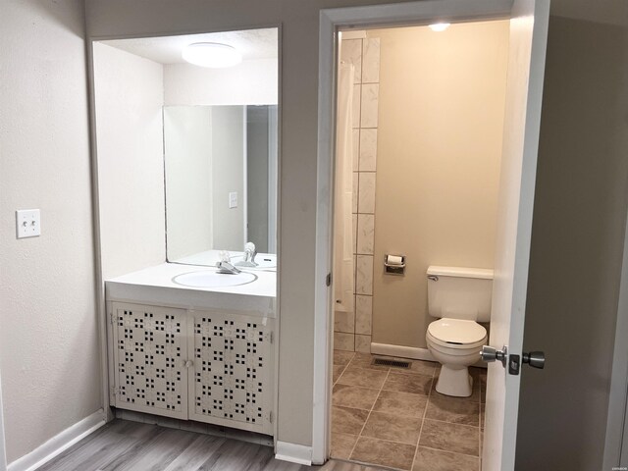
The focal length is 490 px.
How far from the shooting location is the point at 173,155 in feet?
9.76

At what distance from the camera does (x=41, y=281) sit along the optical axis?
7.18 feet

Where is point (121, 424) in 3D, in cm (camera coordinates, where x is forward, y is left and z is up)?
(261, 102, -100)

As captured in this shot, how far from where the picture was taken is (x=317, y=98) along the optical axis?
2.07 metres

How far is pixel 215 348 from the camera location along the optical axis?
94.6 inches

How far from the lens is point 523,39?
1.33 metres

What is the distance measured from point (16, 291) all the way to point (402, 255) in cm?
235

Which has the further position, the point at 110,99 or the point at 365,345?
the point at 365,345

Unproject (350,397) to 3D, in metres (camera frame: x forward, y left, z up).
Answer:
(2.99, -0.22, -0.98)

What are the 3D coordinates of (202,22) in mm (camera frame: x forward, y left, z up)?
(2199, 497, 952)

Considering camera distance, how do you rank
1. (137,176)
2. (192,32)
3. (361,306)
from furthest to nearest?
(361,306), (137,176), (192,32)

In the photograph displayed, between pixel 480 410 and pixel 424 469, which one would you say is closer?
pixel 424 469

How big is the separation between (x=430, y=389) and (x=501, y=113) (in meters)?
1.81

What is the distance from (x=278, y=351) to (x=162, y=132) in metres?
1.52

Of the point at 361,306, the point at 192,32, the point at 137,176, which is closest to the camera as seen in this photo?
the point at 192,32

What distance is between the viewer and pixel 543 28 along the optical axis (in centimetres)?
113

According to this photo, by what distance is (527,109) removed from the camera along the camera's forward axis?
1190mm

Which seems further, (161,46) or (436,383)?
(436,383)

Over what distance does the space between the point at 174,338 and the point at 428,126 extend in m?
2.11

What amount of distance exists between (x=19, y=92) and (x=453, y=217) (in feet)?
8.38

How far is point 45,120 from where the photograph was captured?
217cm

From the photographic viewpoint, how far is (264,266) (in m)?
2.87

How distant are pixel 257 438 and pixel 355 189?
1814 millimetres
